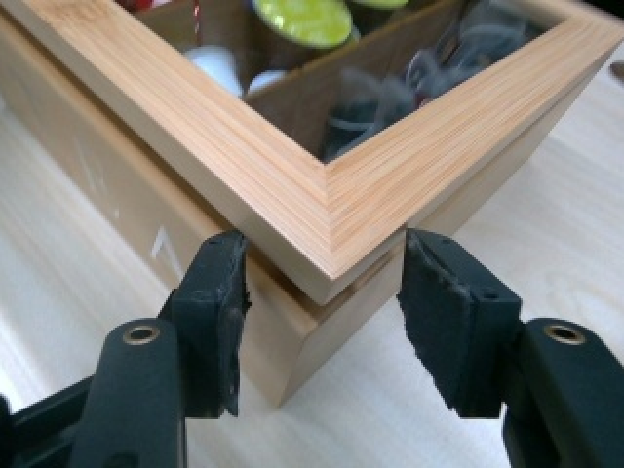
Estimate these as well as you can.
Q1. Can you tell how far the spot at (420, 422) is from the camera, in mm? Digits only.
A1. 172

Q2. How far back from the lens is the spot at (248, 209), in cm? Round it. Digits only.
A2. 9

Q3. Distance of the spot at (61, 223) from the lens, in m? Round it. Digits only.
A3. 0.20

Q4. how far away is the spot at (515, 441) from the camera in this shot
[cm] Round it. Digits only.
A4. 7

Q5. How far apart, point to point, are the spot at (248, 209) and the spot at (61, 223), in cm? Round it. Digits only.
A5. 15

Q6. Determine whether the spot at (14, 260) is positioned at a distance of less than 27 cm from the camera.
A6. yes

